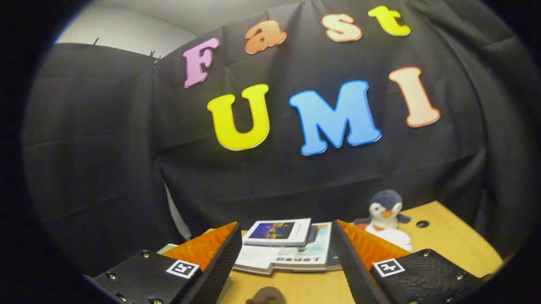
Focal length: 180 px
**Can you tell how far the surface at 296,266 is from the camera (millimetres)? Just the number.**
417

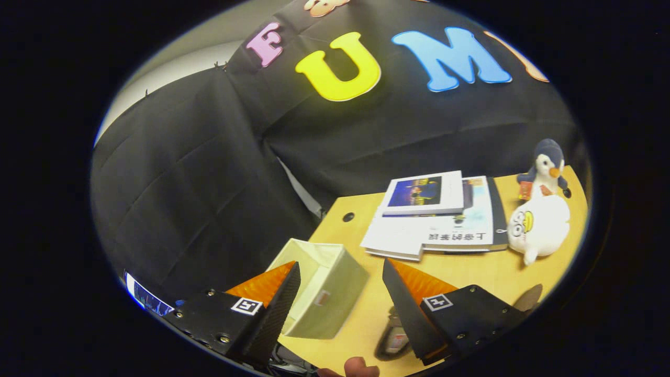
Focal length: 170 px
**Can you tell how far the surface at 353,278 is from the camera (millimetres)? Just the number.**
354

